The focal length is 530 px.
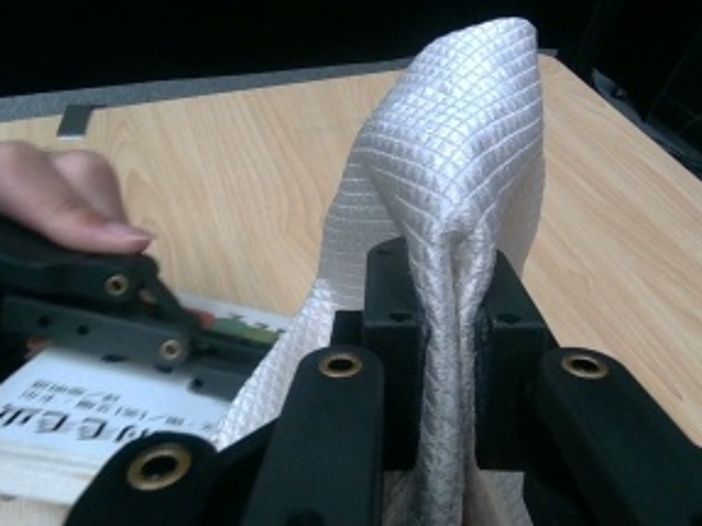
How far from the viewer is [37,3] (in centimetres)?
96.8

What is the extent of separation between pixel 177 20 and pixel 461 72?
1096 mm

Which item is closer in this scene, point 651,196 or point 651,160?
point 651,196

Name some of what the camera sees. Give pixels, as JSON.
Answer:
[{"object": "flat white tissue pack", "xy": [91, 436]}]

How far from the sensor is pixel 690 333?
0.357 metres

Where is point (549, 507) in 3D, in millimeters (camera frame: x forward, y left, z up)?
(69, -26, -32)

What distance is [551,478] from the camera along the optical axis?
0.222 ft

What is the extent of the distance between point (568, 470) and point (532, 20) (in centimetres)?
145.5

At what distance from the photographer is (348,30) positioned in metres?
1.144

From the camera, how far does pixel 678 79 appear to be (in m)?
1.300

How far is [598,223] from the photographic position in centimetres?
42.6

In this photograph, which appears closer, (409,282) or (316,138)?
(409,282)

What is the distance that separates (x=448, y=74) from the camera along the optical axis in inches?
3.77

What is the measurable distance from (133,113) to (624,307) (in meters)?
0.437

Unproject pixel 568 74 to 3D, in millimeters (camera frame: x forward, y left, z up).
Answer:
(587, -248, 214)

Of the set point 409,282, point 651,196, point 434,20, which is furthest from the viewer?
point 434,20

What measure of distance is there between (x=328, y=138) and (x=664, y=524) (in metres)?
0.455

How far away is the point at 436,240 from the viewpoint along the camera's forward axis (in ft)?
0.281
